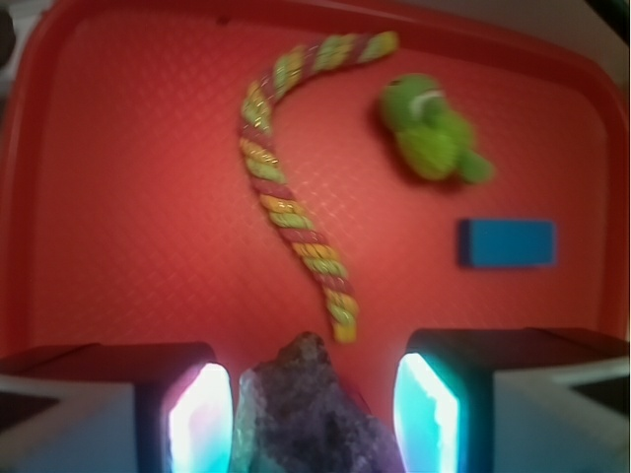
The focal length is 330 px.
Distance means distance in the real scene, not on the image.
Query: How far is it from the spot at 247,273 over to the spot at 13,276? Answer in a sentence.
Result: The distance of the spot at 247,273 from the spot at 13,276 is about 136 millimetres.
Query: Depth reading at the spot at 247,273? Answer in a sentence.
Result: The distance between the camera and the spot at 247,273 comes out to 192 millimetres.
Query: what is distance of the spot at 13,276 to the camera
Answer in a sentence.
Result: Looking through the camera, the spot at 13,276 is about 174 millimetres away.
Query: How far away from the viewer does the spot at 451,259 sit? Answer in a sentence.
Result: The spot at 451,259 sits 205 millimetres from the camera.
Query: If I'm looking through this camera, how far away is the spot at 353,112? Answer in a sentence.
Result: The spot at 353,112 lies at roughly 199 millimetres from the camera.
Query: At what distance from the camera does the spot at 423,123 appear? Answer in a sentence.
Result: In camera coordinates, the spot at 423,123 has a depth of 170 millimetres.
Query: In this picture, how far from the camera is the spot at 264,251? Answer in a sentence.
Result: Seen from the camera, the spot at 264,251 lies at a depth of 193 millimetres.
